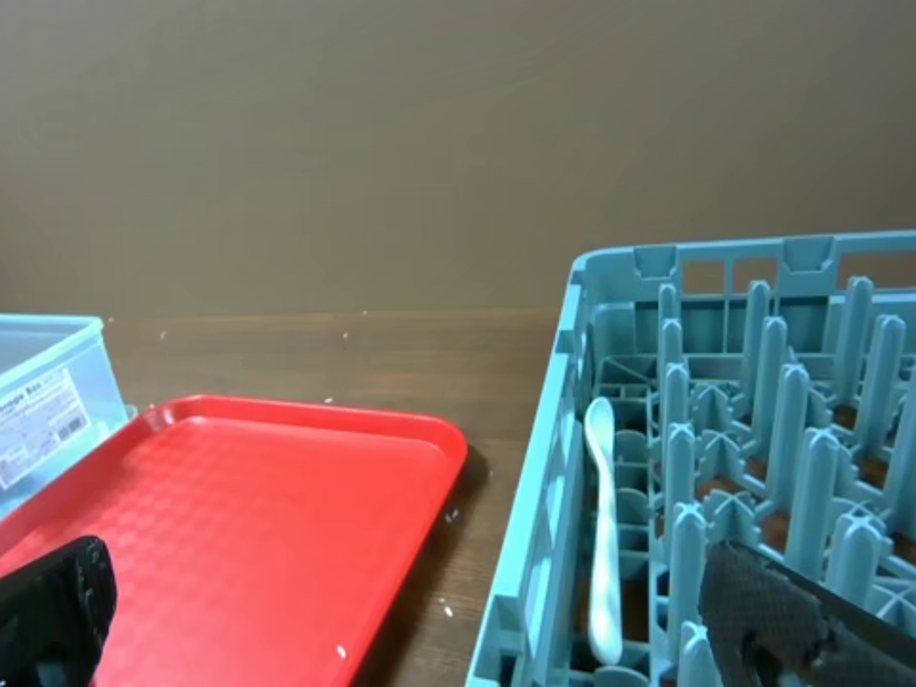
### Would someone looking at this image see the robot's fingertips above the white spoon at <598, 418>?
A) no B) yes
A)

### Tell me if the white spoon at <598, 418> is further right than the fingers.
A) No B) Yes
B)

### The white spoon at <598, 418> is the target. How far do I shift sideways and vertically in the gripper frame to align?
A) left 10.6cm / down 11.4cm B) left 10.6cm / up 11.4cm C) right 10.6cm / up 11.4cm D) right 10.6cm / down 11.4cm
D)

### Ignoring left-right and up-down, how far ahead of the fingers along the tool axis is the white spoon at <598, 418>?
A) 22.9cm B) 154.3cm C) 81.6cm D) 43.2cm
A)

